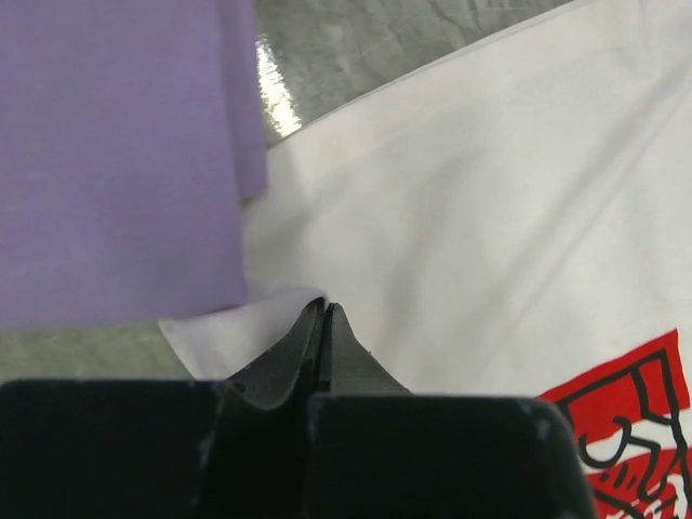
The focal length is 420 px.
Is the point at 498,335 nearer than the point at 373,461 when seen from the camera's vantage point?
No

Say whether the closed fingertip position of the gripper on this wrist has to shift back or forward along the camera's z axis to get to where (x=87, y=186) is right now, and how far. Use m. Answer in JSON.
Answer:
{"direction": "back", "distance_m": 0.021}

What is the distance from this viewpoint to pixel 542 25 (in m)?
0.223

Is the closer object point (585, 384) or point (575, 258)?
point (575, 258)

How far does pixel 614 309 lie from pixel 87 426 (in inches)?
12.23

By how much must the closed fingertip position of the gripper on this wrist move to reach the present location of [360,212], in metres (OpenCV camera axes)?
(0.015, -0.044, 0.077)

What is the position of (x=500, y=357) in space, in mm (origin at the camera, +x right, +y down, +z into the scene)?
(97, 59, 263)

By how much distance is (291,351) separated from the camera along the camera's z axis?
9.7 cm

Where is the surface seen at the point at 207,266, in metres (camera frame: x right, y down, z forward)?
(-0.047, 0.001, 0.146)

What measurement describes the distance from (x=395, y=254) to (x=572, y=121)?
0.416 ft

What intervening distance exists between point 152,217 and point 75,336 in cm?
11.9

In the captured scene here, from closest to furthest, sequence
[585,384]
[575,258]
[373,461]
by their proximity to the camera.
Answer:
1. [373,461]
2. [575,258]
3. [585,384]

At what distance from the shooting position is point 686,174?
10.28 inches

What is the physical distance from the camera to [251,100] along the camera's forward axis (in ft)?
0.550

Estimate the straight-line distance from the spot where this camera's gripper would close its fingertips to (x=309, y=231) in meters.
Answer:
0.082

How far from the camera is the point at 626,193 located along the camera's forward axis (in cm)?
25.6

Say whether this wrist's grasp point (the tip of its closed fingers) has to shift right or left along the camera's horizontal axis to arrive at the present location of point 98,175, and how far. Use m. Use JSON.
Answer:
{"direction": "left", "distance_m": 0.070}

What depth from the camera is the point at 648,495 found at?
12.44 inches

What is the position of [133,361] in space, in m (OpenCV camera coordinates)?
(-0.111, 0.052, 0.221)

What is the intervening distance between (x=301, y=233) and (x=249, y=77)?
8.3 cm

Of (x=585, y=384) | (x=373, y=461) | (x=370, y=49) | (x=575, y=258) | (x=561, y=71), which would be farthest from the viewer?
(x=585, y=384)

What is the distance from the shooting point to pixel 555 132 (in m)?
0.238

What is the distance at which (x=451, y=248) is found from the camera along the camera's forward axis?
24.1 centimetres

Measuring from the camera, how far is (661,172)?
0.844ft

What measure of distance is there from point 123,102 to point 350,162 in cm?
11.5

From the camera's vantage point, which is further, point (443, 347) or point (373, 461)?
point (443, 347)
